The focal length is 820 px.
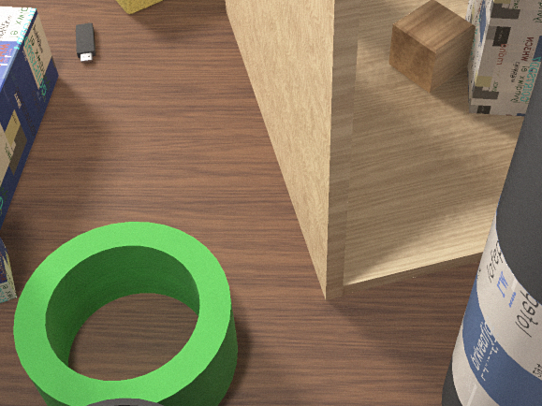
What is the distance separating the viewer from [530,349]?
0.298 m

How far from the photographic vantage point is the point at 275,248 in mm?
482

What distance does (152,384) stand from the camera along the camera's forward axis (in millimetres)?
381

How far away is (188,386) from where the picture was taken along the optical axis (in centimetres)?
38.2

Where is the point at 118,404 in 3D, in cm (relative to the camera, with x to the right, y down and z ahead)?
(-6.1, 8.1, 33.1)

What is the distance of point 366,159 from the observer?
50.7cm

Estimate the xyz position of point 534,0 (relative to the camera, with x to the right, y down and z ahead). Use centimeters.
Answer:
(14.5, -11.2, 45.1)

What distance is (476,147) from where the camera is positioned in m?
0.510

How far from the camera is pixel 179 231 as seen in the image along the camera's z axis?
0.433 m

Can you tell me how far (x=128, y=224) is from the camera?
0.437 metres

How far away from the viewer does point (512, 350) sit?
0.309m

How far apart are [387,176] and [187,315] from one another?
0.147m

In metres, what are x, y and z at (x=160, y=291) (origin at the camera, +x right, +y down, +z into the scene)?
(-0.062, 0.050, 0.463)
